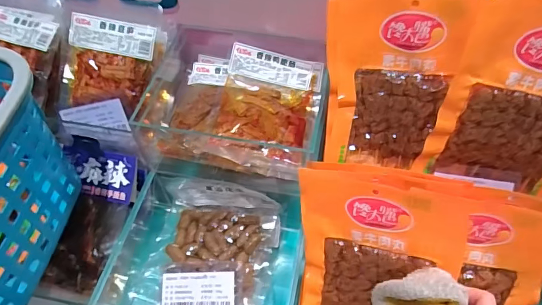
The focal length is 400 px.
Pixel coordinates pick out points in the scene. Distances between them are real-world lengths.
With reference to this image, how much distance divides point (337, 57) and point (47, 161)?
0.34 m

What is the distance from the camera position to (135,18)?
1.720 ft

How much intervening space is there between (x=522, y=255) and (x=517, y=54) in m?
0.21

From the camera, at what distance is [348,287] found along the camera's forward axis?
17.53 inches

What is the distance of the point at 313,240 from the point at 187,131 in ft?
0.65

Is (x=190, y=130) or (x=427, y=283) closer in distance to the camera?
(x=427, y=283)

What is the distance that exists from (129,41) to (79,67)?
0.08 metres

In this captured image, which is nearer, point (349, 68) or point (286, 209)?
point (349, 68)

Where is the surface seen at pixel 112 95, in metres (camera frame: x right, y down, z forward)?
(-0.199, -0.072, 0.500)

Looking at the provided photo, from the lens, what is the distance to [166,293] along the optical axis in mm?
471

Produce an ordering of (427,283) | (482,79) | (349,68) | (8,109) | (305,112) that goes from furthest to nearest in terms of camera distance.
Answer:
(305,112), (349,68), (482,79), (427,283), (8,109)

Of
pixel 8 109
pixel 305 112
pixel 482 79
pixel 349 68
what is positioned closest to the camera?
pixel 8 109

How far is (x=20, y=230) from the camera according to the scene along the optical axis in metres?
0.38

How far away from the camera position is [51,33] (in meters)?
0.52

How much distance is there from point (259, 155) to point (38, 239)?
9.80 inches

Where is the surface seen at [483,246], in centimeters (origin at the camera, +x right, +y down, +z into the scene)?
(22.9, 10.1, 42.8)

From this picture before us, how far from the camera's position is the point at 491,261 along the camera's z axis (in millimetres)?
431

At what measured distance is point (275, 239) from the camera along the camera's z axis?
53.6 centimetres

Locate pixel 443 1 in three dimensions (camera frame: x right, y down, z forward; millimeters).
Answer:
(172, -151, 398)

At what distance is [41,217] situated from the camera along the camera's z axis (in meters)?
0.41

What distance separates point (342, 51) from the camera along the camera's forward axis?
0.46 m

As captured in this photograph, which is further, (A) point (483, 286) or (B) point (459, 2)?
(A) point (483, 286)

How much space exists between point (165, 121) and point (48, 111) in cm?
15.8
